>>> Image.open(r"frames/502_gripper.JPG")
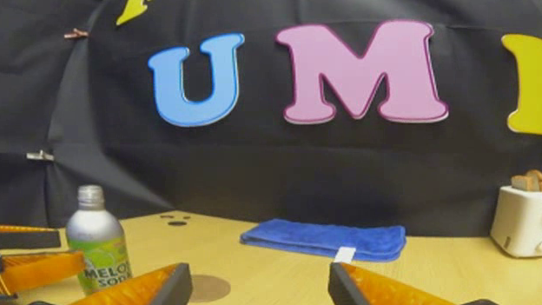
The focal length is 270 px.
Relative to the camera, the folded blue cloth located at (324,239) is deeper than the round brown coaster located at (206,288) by 7.3 inches.
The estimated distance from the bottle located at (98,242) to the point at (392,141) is 20.4 inches.
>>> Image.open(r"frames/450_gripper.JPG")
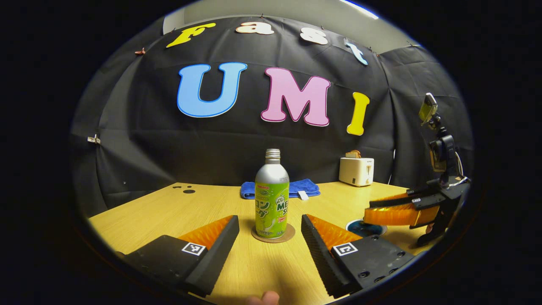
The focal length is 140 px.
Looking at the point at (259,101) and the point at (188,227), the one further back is the point at (259,101).
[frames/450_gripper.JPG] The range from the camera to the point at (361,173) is 25.3 inches.
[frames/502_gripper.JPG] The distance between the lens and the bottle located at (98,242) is 7.4 inches.
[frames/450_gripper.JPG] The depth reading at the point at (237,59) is 19.0 inches.
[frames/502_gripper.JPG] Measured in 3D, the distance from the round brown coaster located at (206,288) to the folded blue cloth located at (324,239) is 10.8 inches.
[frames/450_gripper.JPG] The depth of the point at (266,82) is 21.8 inches.
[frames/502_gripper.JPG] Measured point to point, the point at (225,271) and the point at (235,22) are 24.3 inches apart.
